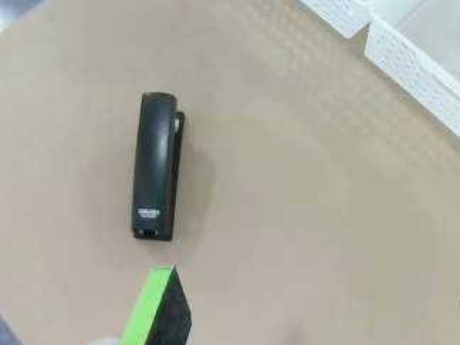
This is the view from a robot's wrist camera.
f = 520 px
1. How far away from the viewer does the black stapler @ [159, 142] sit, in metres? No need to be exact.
It's 0.40 m away.
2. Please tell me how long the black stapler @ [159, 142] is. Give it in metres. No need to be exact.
Somewhere around 0.12 m.
